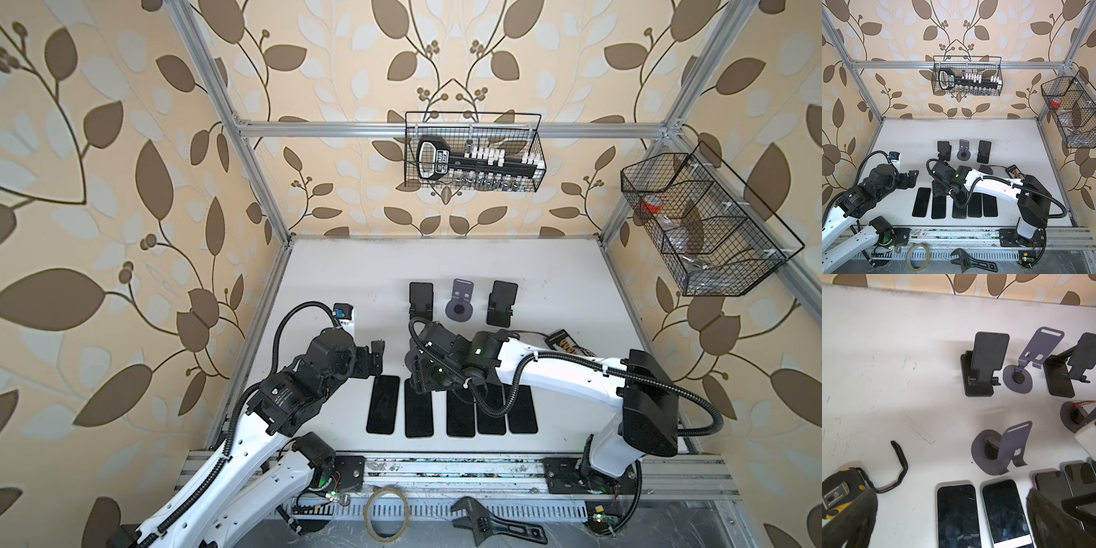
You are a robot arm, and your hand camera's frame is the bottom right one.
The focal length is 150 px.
**Sideways move to line up with the purple stand at (1016, 435), please. A rough figure will do.**
right 101 mm

**What is the remaining forward travel for the fingers to reach the purple stand at (1016, 435)? A rough figure will do.**
133 mm

